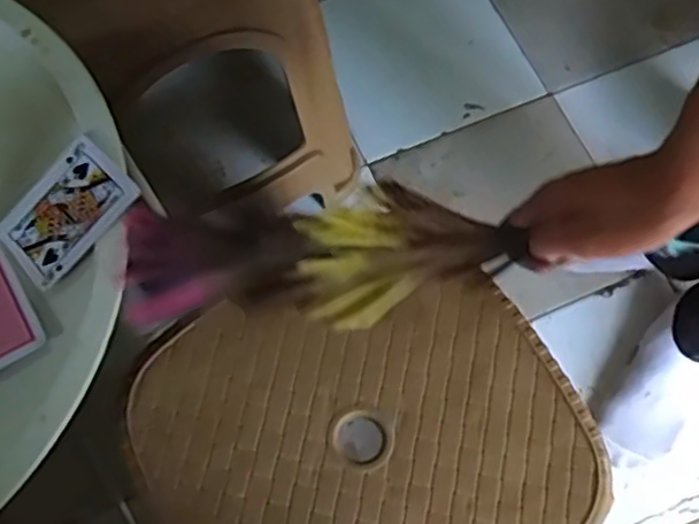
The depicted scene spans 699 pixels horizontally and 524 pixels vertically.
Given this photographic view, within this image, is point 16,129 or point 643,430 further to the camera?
point 643,430

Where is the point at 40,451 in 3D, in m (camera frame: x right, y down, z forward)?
(-0.170, 0.104, 0.403)

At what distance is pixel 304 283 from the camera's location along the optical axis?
1.515 ft

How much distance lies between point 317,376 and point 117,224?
157 millimetres

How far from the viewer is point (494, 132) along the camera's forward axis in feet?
3.404

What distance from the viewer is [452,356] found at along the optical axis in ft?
1.558

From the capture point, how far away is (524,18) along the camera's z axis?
3.637ft

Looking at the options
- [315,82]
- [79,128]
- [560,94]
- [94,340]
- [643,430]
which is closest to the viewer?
[94,340]

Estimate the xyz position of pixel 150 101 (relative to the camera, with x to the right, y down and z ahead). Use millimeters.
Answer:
(-255, -205, 933)

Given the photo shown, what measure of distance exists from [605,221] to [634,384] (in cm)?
50.1

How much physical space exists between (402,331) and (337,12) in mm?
737

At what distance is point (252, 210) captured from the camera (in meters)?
0.870

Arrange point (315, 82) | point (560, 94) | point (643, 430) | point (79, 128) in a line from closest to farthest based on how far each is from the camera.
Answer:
point (79, 128), point (315, 82), point (643, 430), point (560, 94)

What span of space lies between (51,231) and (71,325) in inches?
2.51

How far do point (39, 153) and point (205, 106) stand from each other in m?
0.522

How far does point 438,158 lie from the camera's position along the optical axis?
102.5 centimetres

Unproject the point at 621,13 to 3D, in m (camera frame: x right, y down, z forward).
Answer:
(0.419, -0.384, 1.109)

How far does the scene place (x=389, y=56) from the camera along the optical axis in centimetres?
106.2

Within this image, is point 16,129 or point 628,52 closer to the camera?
point 16,129

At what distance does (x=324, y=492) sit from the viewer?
1.468 feet

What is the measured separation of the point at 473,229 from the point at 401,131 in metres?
0.583

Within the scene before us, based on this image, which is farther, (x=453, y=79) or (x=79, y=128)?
(x=453, y=79)

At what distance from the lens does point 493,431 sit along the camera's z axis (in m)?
0.457
